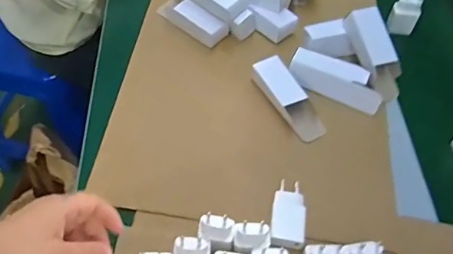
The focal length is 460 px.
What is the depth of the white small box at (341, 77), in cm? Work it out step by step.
Endpoints: (291, 60), (382, 98)
True size ≈ 14.3 cm
Size in pixels = √((382 − 291)² + (98 − 60)²) = 99 px
Distance = focal length × true size / size in pixels = 460 × 14.3 / 99 = 66.4 cm
